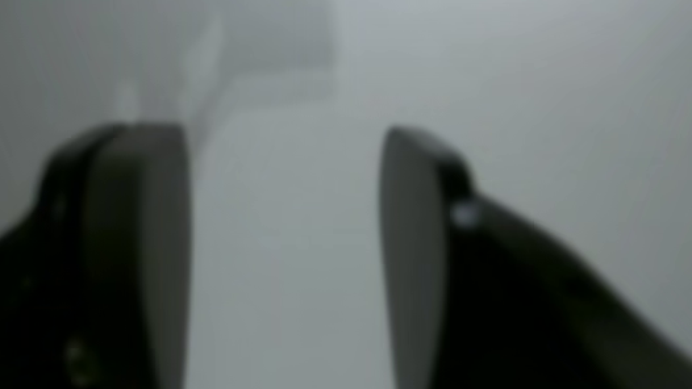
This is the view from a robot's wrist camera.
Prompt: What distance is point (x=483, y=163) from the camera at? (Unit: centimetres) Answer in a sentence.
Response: Point (x=483, y=163) has a depth from the camera of 22.7 centimetres.

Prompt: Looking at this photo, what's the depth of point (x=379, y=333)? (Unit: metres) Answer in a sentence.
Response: Looking through the camera, point (x=379, y=333) is about 0.213 metres away.

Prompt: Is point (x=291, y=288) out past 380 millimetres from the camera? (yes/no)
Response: no

